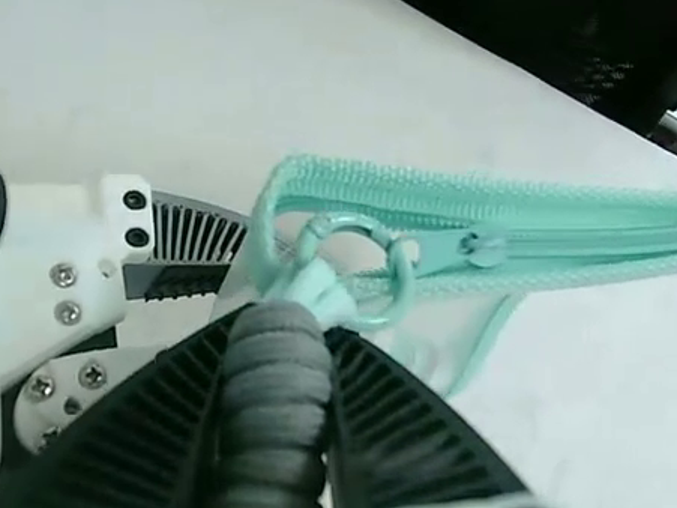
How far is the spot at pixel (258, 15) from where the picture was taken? 19.2 inches
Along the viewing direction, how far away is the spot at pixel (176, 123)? 16.4 inches
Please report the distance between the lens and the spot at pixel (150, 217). 6.5 inches
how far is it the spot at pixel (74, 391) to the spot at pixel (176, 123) 11.7 inches
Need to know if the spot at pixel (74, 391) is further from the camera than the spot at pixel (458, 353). No
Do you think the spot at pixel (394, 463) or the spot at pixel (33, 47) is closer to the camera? The spot at pixel (394, 463)
